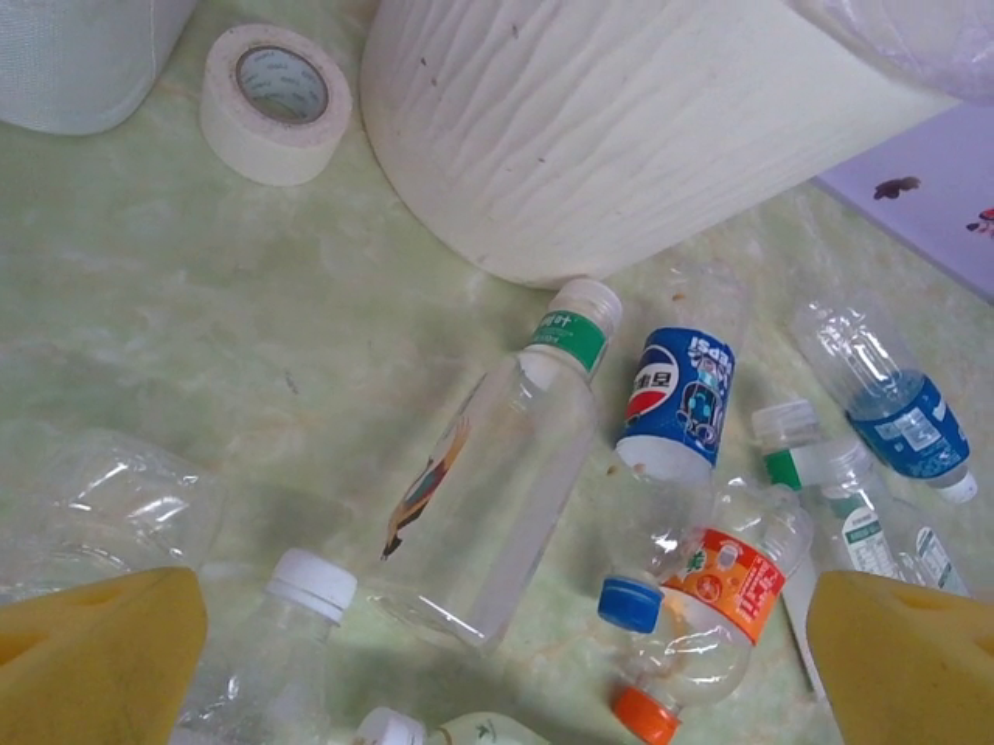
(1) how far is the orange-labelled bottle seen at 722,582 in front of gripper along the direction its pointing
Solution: about 0.162 metres
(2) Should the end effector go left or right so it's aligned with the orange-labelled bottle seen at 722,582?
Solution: right
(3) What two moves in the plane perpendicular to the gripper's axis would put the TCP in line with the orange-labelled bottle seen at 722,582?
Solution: right 0.116 metres and down 0.184 metres
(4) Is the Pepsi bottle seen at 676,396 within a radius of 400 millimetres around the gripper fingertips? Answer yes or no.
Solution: yes
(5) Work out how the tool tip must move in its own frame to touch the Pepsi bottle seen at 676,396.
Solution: right 0.096 metres, down 0.108 metres and forward 0.227 metres
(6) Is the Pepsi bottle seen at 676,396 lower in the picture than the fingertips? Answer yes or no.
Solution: no
